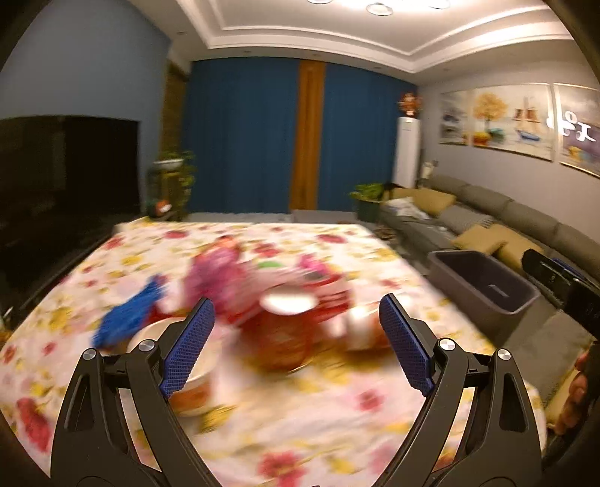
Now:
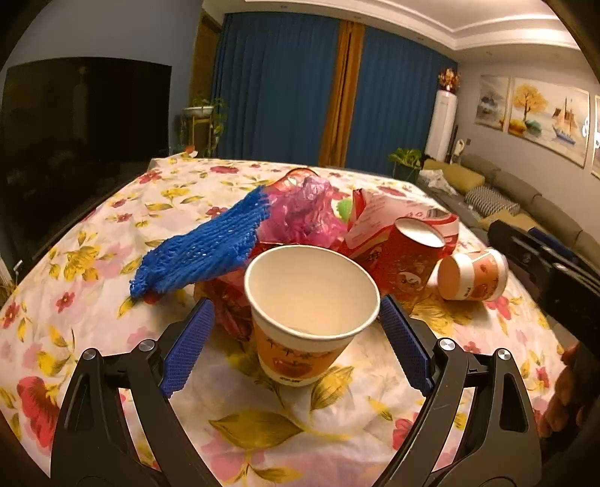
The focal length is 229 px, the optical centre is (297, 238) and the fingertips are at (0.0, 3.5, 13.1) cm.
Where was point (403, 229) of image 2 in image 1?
[270, 299]
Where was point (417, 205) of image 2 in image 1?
[288, 273]
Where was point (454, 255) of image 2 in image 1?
[352, 308]
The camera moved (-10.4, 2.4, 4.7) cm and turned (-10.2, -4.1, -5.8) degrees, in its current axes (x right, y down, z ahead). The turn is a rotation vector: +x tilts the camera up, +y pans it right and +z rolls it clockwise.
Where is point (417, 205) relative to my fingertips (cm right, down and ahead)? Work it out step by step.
Same point in image 1: (288, 273)
Lens distortion: too large to triangulate
Estimated depth ≈ 19.2 cm
Right of the camera ≈ 11.2 cm
Down from the camera ≈ -3.1 cm
From the fingertips = (right, down, depth) − fingertips = (11.2, -3.1, 19.2) − (0.0, 3.5, 13.1) = (11.2, -6.6, 6.1) cm
Would closing now pinch that exact spot? no
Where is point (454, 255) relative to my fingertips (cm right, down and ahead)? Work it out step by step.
Same point in image 1: (352, 308)
Lens distortion: too large to triangulate
Estimated depth ≈ 21.5 cm
Right of the camera ≈ 17.8 cm
Down from the camera ≈ 1.9 cm
From the fingertips = (right, down, depth) − fingertips = (17.8, 1.9, 21.5) − (0.0, 3.5, 13.1) = (17.8, -1.6, 8.4) cm
Would closing now pinch that exact spot? no
